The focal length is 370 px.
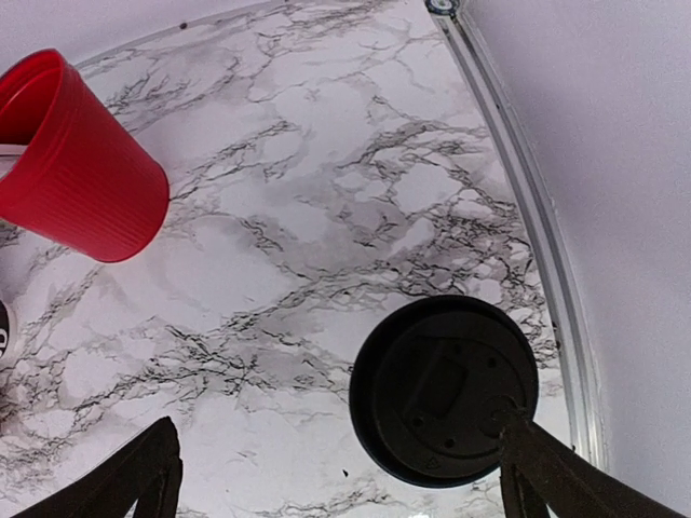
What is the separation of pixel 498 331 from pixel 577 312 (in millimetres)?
205

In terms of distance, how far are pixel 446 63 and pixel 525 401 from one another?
322 mm

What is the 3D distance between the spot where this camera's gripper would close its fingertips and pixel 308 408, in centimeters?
17.1

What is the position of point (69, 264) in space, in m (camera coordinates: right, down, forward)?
(-0.248, 0.008, 0.286)

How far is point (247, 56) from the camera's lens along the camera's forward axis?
0.338 meters

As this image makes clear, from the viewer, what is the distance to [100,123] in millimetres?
196

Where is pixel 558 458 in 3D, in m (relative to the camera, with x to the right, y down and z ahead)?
(0.050, 0.046, 0.065)

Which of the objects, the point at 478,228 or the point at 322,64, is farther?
the point at 322,64

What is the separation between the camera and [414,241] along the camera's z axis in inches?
11.16

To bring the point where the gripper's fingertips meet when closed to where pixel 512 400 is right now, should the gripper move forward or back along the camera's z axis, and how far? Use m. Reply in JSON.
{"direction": "forward", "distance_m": 0.046}

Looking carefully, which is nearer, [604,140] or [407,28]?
[604,140]

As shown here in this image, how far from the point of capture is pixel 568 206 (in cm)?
30.1

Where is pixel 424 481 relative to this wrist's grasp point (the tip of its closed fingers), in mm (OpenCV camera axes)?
(37, 45, 43)

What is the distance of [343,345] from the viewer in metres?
0.265

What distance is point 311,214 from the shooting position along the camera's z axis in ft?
0.955

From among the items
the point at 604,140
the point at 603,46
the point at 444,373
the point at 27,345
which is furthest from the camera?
the point at 27,345

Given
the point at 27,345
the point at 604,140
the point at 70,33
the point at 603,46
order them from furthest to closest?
the point at 70,33 > the point at 27,345 > the point at 604,140 > the point at 603,46

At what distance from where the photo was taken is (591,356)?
11.00 inches

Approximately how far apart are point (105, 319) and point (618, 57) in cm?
46.1

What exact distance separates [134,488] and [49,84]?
26.3 centimetres

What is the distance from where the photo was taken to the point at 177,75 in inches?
13.24

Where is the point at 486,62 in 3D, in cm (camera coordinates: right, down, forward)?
(17.4, -22.5, 36.9)

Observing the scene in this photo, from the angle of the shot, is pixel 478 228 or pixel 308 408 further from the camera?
pixel 478 228

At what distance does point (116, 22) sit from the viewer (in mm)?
337

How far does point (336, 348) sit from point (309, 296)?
0.141ft

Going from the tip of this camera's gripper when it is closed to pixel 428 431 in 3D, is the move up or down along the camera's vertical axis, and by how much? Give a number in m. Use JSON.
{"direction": "down", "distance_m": 0.019}

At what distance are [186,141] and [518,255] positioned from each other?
1.005 ft
